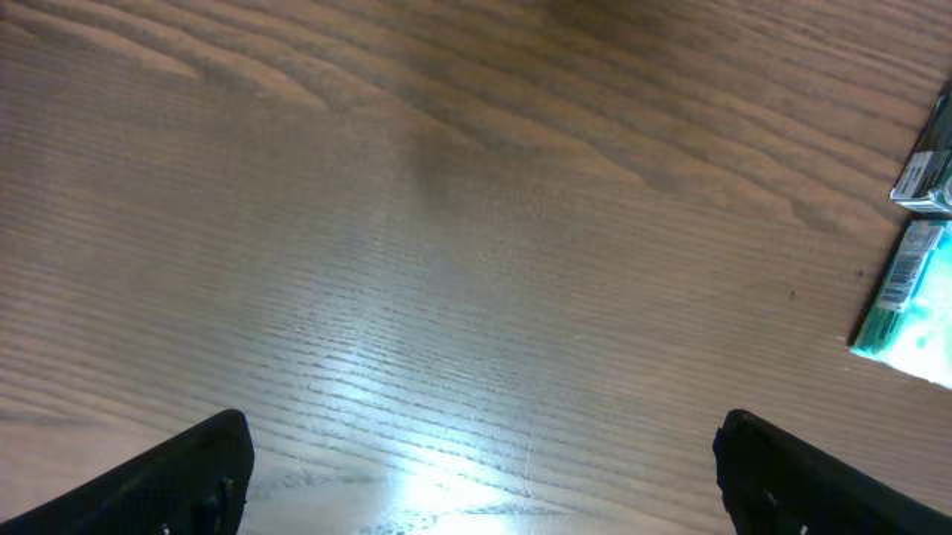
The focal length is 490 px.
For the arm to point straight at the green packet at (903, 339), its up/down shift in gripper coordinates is 0.062 meters down.
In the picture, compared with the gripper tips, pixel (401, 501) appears lower.
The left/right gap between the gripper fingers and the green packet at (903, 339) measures 0.208 meters right.
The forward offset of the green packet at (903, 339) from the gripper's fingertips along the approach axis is 0.125 meters.
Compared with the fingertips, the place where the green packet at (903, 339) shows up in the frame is higher.
